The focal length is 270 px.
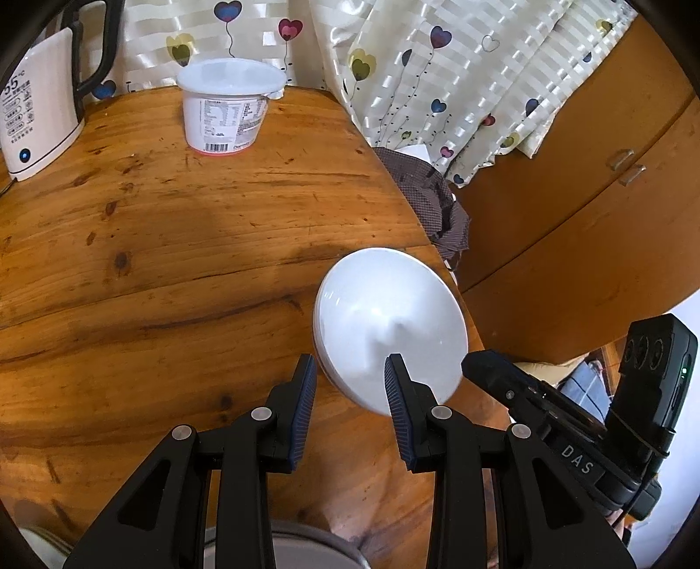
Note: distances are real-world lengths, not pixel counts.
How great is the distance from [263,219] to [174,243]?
0.084 meters

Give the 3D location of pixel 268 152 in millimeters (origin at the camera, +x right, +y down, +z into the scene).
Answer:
(-92, -164, 272)

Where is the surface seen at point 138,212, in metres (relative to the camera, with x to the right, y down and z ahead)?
(-0.189, -0.073, 0.179)

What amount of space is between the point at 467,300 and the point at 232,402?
3.215 ft

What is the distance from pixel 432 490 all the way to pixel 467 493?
18.8 centimetres

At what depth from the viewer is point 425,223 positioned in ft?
1.995

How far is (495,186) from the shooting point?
74.5cm

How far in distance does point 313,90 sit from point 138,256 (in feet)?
1.420

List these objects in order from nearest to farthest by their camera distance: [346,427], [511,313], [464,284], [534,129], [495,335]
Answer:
[346,427]
[534,129]
[511,313]
[495,335]
[464,284]

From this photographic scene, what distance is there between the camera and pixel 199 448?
60 mm

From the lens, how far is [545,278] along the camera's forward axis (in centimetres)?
68.5

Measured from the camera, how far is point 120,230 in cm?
16.6

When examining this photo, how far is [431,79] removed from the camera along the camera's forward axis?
0.506 metres

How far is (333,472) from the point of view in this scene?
161mm

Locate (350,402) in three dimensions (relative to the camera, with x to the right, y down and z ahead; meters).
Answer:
(0.002, 0.082, 0.190)

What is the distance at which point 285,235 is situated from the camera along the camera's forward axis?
0.760 ft

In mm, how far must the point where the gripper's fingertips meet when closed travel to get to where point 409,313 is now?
66

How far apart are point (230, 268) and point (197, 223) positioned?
0.055 metres

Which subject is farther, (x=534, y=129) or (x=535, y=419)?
(x=534, y=129)

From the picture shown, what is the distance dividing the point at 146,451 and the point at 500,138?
3.028 feet

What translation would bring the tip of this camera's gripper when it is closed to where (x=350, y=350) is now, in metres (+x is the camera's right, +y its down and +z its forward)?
(0.002, -0.001, 0.025)

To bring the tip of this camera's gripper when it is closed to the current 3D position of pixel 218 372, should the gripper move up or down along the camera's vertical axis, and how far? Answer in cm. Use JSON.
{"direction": "down", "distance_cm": 1.9}

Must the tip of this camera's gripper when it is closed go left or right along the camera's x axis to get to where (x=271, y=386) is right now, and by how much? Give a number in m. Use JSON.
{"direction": "left", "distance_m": 0.053}

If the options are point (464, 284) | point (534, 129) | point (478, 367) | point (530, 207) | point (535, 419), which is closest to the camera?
point (535, 419)

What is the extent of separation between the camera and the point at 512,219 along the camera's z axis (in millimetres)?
735

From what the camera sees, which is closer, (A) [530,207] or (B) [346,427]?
(B) [346,427]

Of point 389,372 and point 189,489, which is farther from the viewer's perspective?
point 389,372
